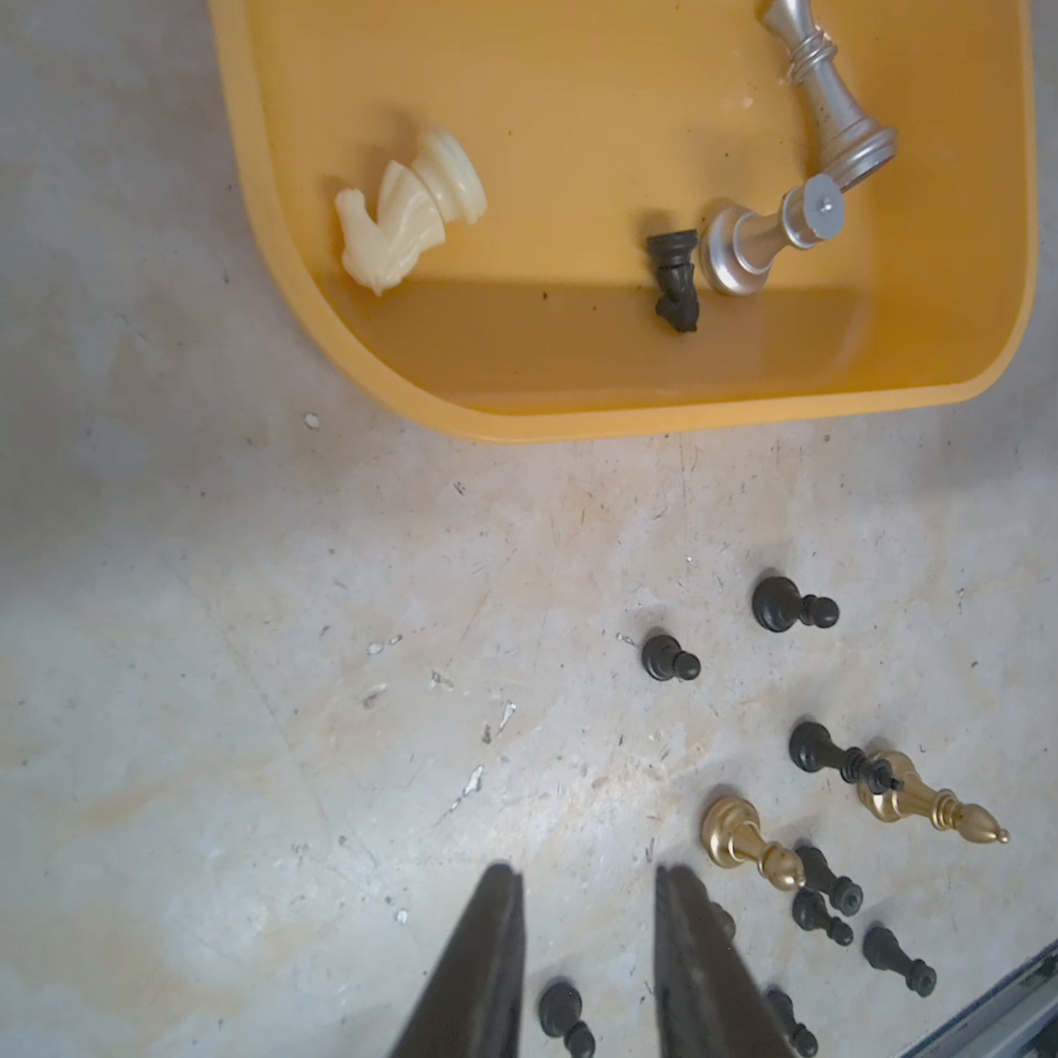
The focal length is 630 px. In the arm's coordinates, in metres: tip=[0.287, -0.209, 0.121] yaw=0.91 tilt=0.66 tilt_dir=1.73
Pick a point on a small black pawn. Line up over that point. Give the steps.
Small black pawn: at (782, 605)
Where the gripper would land: (403, 701)
Offset right in the image ≈ 0.141 m
Offset up in the image ≈ 0.019 m
Image right, in the arm's axes = (cos(yaw), sin(yaw)) = (cos(0.91), sin(0.91)) = (0.614, 0.790)
Image up, in the arm's axes = (-sin(yaw), cos(yaw)) = (-0.790, 0.614)
Move = offset right × image right + offset up × image up = 0.141 × (0.614, 0.790) + 0.019 × (-0.790, 0.614) = (0.072, 0.123) m
New position = tip + move = (0.287, -0.209) + (0.072, 0.123) = (0.359, -0.086) m
Length of the move = √(0.072² + 0.123²) = 0.143 m
Lined up already (within 0.02 m)? 0.143 ≥ 0.02, so no
